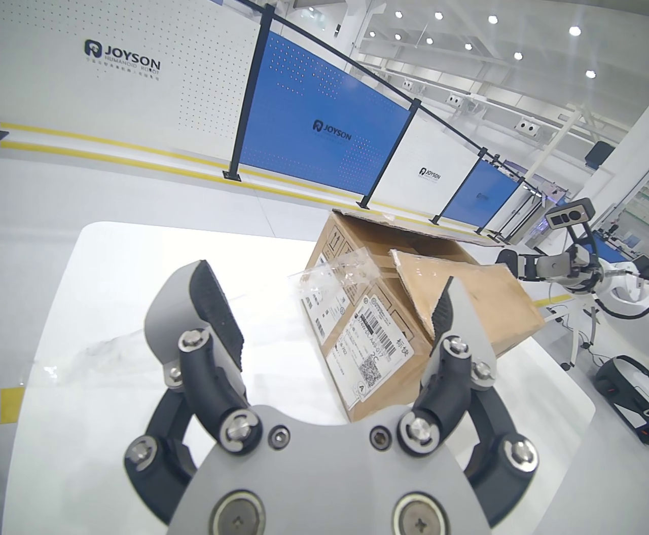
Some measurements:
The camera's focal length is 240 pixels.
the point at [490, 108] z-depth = 5143 mm
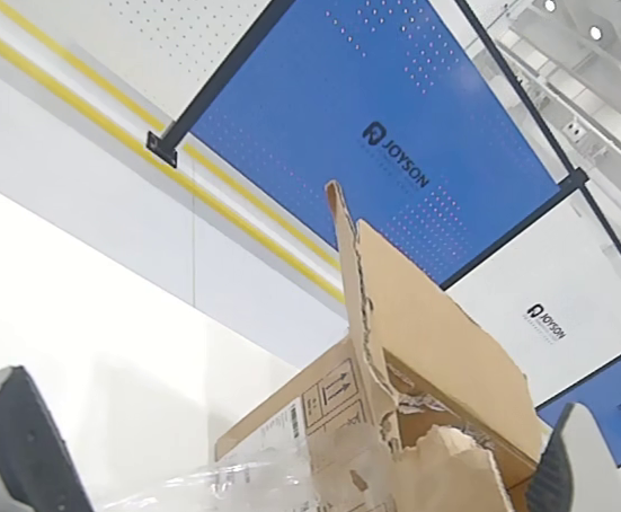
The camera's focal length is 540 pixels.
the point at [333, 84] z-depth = 2197 mm
